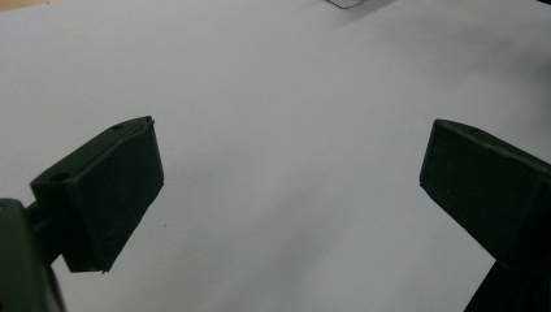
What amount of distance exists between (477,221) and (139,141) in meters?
0.10

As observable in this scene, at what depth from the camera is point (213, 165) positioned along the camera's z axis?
0.21 m

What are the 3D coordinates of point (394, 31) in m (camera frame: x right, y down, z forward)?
(0.151, -0.158, 0.357)

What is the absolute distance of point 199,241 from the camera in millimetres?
177

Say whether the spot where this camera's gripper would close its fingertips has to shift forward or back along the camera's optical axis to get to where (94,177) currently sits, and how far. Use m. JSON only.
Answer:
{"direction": "back", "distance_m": 0.044}

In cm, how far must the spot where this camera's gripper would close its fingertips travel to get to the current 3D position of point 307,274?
9.9

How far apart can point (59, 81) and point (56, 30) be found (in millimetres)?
93

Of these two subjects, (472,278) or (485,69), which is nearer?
(472,278)

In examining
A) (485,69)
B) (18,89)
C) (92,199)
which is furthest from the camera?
(485,69)

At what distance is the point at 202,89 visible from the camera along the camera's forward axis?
0.26m

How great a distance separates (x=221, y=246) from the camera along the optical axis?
176 millimetres

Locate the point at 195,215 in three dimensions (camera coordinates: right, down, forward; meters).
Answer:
(-0.053, 0.039, 0.188)

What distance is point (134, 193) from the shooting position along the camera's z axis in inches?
3.04

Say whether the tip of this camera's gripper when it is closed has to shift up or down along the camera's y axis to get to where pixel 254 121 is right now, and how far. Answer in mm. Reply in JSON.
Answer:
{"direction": "up", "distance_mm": 25}

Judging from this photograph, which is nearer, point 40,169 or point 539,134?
point 40,169

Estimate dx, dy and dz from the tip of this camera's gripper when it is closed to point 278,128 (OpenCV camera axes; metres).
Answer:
(-0.002, -0.019, 0.134)

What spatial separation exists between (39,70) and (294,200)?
0.878ft

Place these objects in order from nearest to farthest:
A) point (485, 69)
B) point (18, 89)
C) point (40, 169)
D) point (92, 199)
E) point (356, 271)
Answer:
point (92, 199), point (356, 271), point (40, 169), point (18, 89), point (485, 69)

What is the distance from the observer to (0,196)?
18.6cm

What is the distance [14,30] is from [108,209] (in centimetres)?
36.0

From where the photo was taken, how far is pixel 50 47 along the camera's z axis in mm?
286

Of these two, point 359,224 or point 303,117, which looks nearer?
point 359,224

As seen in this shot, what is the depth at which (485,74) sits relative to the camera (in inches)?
12.39

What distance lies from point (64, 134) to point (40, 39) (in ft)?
0.49

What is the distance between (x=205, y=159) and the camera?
8.51 inches

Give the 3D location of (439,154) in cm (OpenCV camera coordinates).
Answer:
(5.1, -0.1, 8.8)

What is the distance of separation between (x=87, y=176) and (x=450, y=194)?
0.10 m
